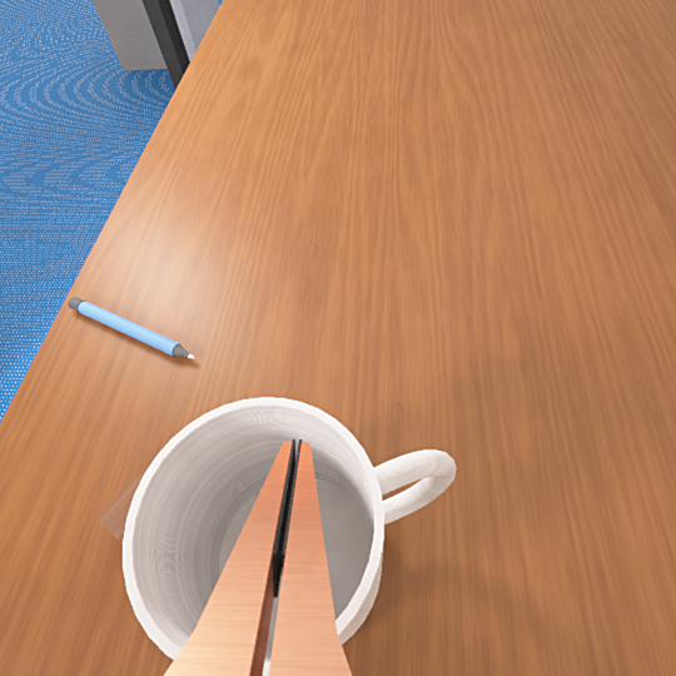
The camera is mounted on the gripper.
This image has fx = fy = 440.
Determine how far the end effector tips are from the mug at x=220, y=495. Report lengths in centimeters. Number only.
9.7
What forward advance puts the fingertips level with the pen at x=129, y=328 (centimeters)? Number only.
17.6
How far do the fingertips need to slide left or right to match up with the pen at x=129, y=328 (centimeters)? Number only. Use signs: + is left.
13.0
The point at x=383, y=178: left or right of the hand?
right
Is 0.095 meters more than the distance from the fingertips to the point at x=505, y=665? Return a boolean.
false
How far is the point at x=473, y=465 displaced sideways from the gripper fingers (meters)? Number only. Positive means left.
-0.087
